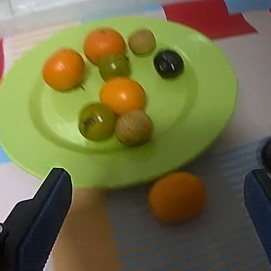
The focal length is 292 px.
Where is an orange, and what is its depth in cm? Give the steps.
Pixel: (176, 196)
Endpoints: (148, 206), (205, 188)
Apparent size = √((205 - 148)² + (206 - 188)²) = 60 px
True size ≈ 3.5 cm
Distance = focal length × true size / apparent size = 292 × 3.5 / 60 = 17.0 cm
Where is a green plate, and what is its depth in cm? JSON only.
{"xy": [199, 79], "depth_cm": 25.6}
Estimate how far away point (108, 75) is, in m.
0.254
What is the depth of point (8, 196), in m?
0.185
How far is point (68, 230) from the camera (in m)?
0.168
